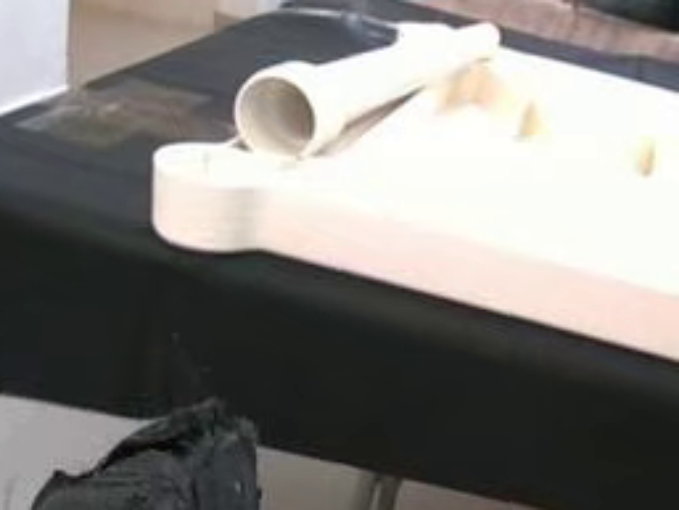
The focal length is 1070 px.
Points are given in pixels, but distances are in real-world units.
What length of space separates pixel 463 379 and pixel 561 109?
1.241 ft

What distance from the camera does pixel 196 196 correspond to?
50.5 centimetres

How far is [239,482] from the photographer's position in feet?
0.324

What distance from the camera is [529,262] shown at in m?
0.478

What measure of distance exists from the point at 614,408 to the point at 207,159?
228 mm

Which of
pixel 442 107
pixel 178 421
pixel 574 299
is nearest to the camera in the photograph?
pixel 178 421

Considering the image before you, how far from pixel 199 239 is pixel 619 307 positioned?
0.635 feet

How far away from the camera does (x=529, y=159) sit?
707 mm

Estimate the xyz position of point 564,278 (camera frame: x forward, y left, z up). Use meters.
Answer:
(0.475, -0.101, -0.011)

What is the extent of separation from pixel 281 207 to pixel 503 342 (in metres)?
0.119

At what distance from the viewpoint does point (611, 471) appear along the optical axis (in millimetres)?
481

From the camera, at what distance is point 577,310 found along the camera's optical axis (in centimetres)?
47.4

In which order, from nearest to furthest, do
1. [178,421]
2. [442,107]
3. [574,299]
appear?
[178,421] → [574,299] → [442,107]

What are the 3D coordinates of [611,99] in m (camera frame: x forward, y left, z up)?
(0.895, -0.231, 0.132)

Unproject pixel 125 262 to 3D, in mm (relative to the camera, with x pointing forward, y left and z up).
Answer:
(523, 98, -5)

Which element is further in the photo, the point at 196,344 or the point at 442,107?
the point at 442,107

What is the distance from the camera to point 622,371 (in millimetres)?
473

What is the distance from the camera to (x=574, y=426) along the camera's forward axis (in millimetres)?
481

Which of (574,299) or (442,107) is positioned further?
(442,107)

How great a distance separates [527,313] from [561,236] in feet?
0.169

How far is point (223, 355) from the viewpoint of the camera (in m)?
0.518

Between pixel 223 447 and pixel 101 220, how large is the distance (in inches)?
17.91

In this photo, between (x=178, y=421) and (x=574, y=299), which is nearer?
(x=178, y=421)
